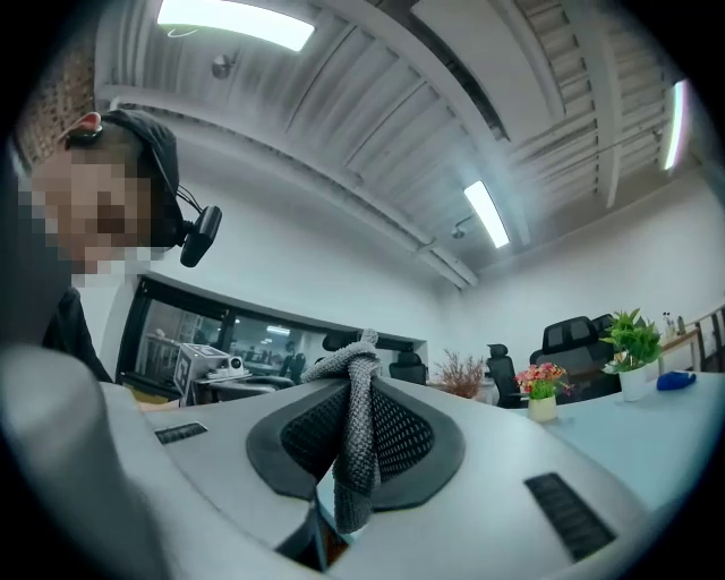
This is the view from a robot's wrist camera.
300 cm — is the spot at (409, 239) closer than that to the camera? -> yes
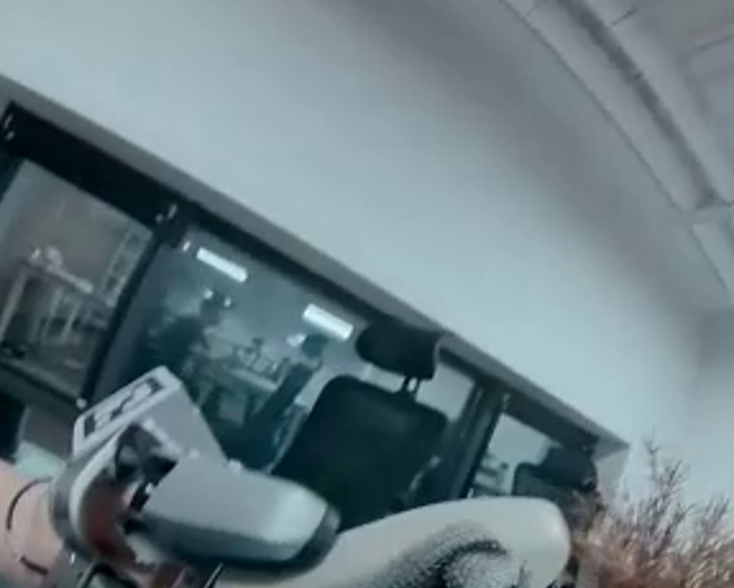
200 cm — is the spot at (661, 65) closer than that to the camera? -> yes
